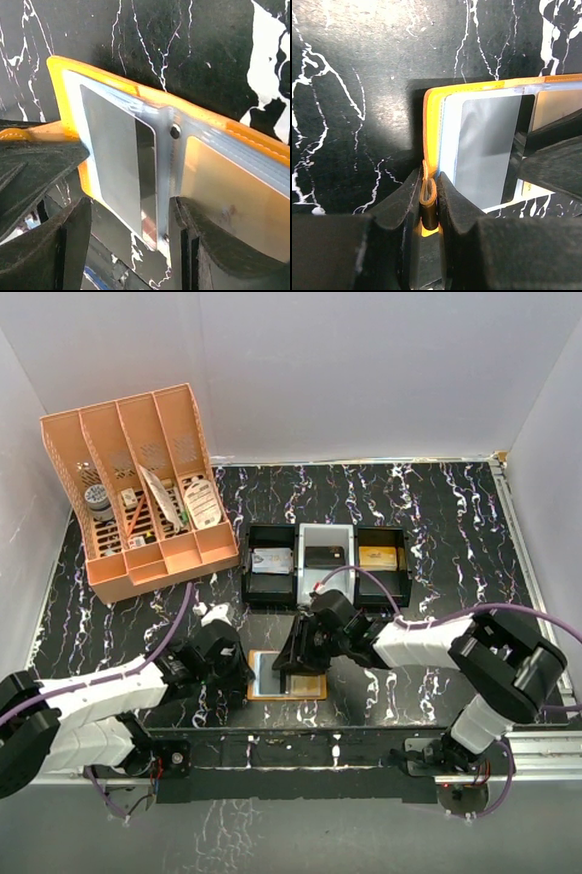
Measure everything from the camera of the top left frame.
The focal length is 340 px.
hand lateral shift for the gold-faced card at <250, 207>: right by 1.7 inches
